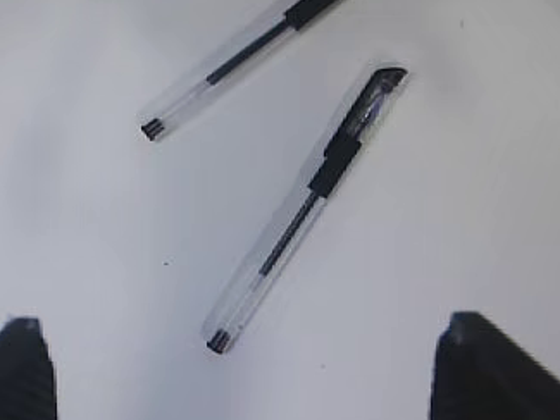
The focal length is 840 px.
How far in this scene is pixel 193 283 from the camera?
378mm

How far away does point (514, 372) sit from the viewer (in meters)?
0.100

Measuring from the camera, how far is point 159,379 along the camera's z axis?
0.376 meters

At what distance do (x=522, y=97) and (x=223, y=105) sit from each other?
136 mm

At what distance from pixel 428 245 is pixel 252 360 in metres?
0.094

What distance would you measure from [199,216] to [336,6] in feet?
0.377

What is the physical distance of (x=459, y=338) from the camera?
0.357 feet

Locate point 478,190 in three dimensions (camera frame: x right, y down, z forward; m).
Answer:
(0.089, -0.009, 0.385)

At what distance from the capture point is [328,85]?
38.3cm

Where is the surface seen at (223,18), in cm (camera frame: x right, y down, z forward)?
(-2.6, -8.8, 38.2)

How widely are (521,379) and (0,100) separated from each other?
32.5 cm

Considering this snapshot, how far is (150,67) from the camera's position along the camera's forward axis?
1.245 feet

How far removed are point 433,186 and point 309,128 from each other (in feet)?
0.203

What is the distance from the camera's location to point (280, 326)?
0.380 m

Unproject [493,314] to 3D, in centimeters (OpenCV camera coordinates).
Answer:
(9.5, 4.6, 38.4)

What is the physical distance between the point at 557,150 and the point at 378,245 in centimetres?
9.2

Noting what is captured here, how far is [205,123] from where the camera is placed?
380 mm

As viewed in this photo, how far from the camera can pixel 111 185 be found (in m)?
0.377
